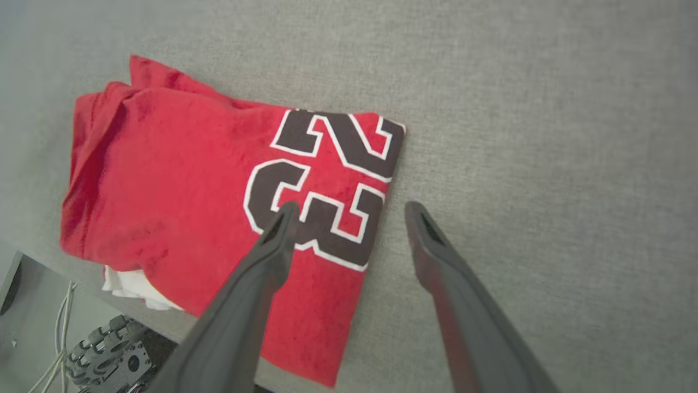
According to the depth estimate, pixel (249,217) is 14.7 centimetres from the camera.
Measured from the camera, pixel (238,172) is 15.5 centimetres away.
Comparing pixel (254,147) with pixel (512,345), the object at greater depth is pixel (254,147).
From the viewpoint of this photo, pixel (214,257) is 16.2 centimetres away.
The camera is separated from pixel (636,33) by 15.1 centimetres.
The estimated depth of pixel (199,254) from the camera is 16.4 centimetres.
